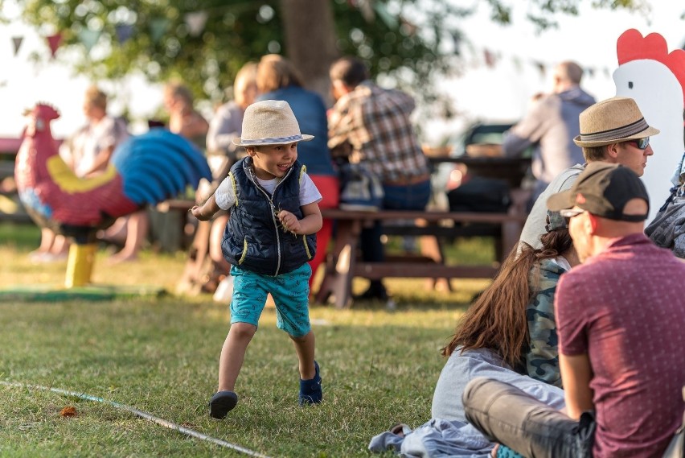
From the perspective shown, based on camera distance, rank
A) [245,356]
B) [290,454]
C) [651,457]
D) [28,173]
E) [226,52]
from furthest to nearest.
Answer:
1. [226,52]
2. [28,173]
3. [245,356]
4. [290,454]
5. [651,457]

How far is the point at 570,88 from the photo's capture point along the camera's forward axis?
569 inches

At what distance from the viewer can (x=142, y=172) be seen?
1531 centimetres

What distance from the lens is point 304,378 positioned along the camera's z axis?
816 centimetres

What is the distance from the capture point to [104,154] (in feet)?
60.2

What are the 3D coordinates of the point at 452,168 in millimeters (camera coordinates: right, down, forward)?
(1779, -977, 26830)

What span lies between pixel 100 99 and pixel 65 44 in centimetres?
917

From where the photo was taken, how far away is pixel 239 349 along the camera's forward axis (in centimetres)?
762

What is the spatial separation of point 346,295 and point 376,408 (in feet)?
20.7

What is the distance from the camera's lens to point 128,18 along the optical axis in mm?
27528

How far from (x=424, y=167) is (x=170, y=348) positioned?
15.2 ft

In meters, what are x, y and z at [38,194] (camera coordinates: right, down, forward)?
(-2.74, -0.31, 14.90)

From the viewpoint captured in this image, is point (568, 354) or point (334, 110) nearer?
point (568, 354)

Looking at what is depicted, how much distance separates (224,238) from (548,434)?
287 cm

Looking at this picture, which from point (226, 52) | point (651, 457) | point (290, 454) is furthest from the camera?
point (226, 52)

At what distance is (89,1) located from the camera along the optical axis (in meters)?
27.7

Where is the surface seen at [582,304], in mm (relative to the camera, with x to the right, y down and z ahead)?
(729, 229, 5026)

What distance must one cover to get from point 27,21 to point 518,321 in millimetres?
22537

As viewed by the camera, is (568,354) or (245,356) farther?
(245,356)

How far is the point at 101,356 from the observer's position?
10.2 meters

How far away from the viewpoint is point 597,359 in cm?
509

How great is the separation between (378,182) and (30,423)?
752cm

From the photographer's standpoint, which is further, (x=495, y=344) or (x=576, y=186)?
(x=495, y=344)
